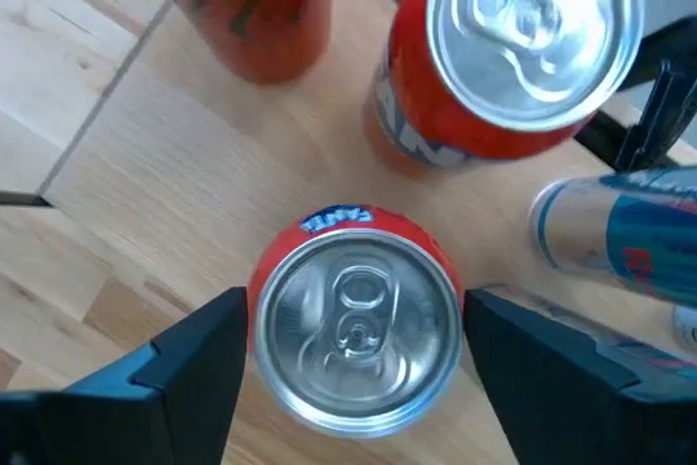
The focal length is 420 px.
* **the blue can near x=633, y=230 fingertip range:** 11.3 centimetres.
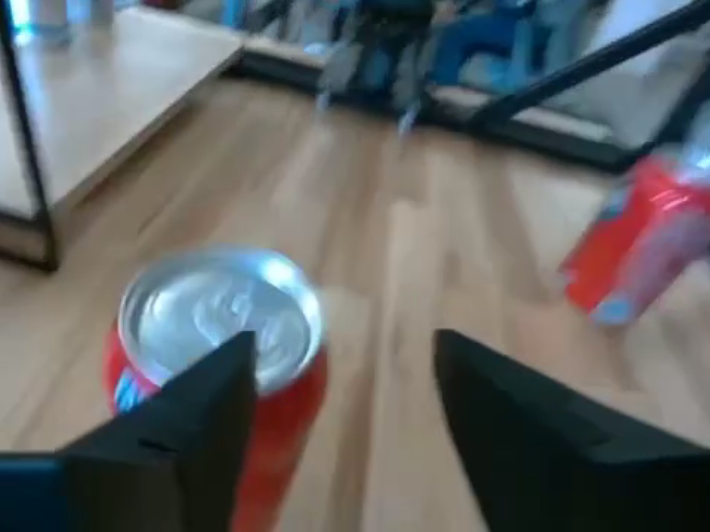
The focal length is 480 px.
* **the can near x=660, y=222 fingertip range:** 29.0 centimetres.
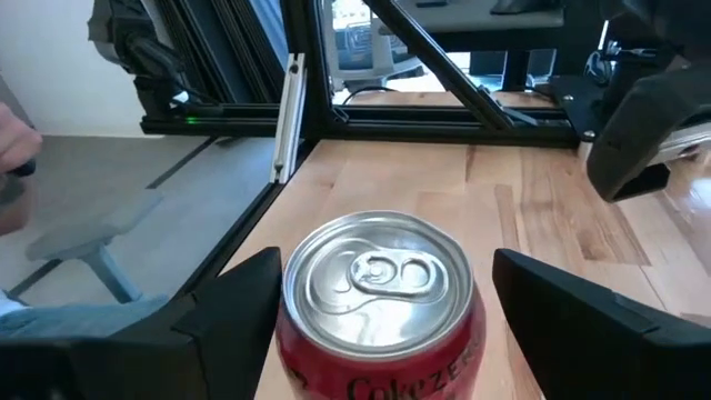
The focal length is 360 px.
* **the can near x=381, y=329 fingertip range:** 2.5 centimetres.
